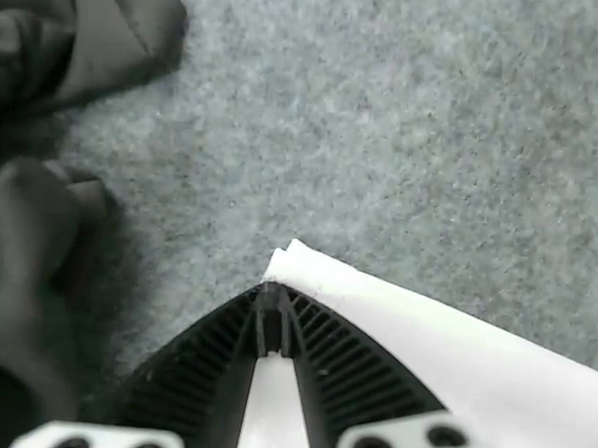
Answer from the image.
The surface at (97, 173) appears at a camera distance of 11.7 cm.
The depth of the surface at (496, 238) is 12.9 cm.
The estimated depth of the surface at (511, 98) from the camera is 12.4 cm.
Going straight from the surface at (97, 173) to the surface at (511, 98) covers 10.9 cm.
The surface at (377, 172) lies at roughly 12.3 cm from the camera.
